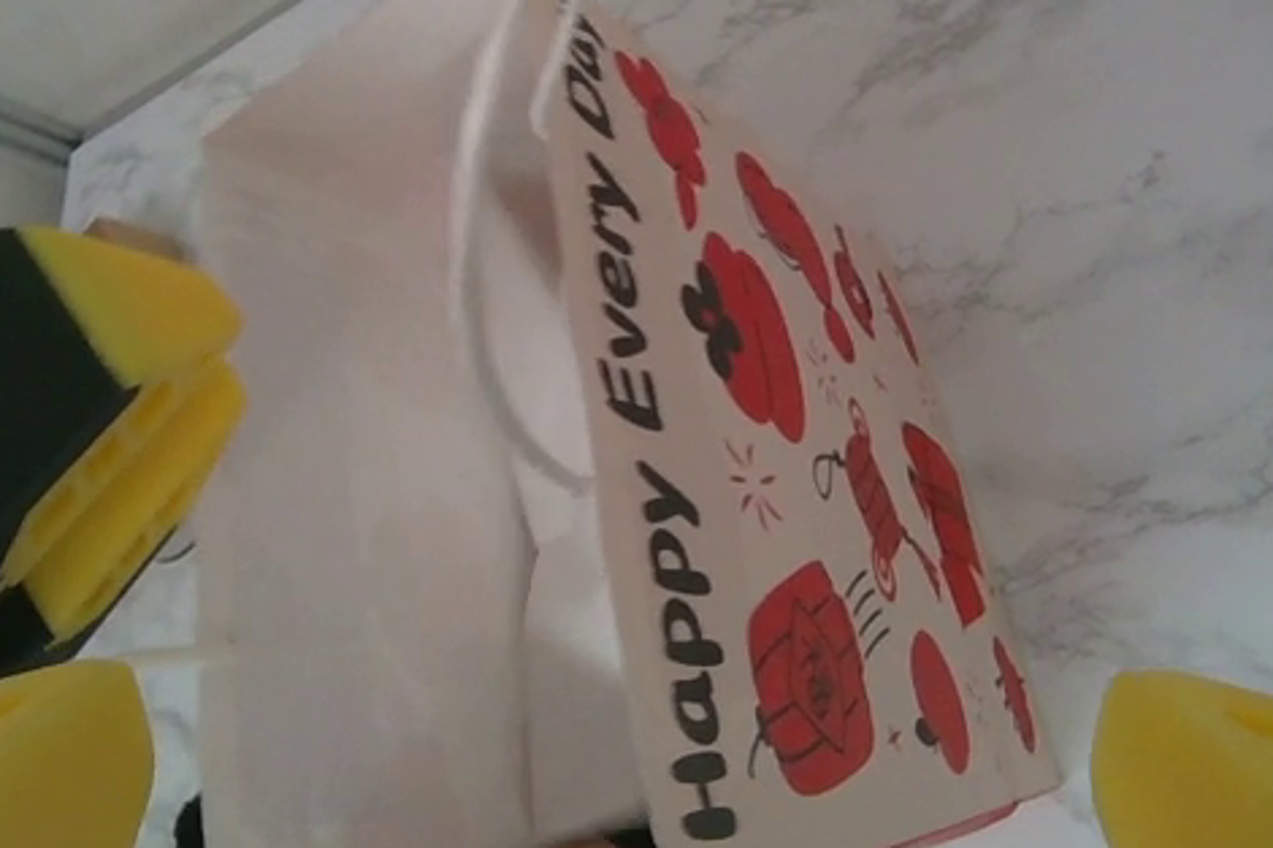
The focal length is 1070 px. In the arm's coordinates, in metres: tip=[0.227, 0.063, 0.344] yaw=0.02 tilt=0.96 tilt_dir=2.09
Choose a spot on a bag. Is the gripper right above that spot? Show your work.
Bag: at (683, 453)
Spot straight below the gripper: (1201, 724)
Gap right in the picture ≈ -0.056 m
Gap up in the picture ≈ 0.052 m
Picture right, in the arm's axes = (cos(yaw), sin(yaw)) = (cos(0.02), sin(0.02)) = (1.000, 0.020)
Picture up, in the arm's axes = (-sin(yaw), cos(yaw)) = (-0.020, 1.000)
Move = gap right · picture right + gap up · picture up = -0.056 · (1.000, 0.020) + 0.052 · (-0.020, 1.000) = (-0.057, 0.051) m
Target = tip + move = (0.227, 0.063) + (-0.057, 0.051) = (0.170, 0.114) m
Distance to move = √((-0.057)² + 0.051²) = 0.076 m
Lined up (within 0.02 m)? 0.076 ≥ 0.02, so no
